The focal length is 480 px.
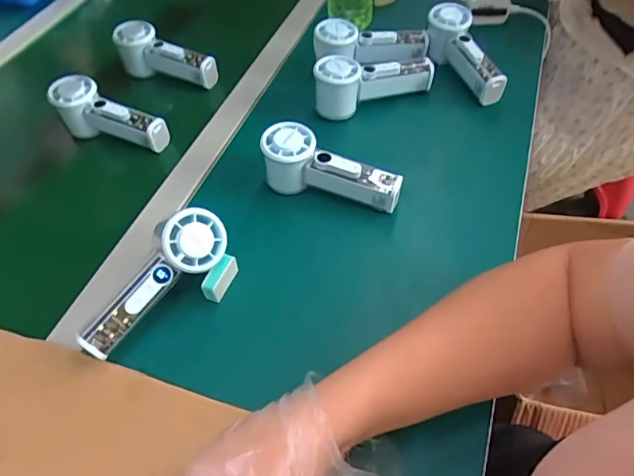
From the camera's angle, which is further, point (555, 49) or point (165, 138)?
point (555, 49)

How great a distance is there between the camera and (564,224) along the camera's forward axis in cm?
85.8

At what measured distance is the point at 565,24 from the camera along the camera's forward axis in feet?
2.63

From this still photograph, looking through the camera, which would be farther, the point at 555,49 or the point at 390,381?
the point at 555,49

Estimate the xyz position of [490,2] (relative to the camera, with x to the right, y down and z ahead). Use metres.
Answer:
(0.255, -0.346, 0.704)

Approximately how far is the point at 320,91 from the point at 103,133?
279mm

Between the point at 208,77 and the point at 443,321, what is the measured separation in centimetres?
47.6

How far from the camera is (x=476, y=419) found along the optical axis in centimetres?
35.8

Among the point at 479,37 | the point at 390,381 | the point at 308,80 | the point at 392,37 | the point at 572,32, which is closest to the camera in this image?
the point at 390,381

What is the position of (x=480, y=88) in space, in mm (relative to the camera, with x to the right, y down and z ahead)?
(203, -185, 594)

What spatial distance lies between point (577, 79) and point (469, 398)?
686 millimetres

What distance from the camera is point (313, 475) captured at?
270mm

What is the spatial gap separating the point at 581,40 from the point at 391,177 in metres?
0.58

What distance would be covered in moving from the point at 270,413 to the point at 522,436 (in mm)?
336

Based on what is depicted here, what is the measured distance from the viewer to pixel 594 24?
2.656ft

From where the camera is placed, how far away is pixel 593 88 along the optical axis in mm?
796

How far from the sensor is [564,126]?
0.83m

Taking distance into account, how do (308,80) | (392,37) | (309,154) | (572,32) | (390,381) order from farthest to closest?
(572,32) > (392,37) > (308,80) > (309,154) > (390,381)

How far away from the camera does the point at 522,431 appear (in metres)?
0.52

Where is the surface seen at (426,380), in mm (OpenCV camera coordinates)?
(75, 97, 328)

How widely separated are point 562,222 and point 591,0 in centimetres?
36.7

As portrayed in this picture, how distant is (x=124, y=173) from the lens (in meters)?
0.68

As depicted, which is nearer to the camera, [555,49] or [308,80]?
[308,80]
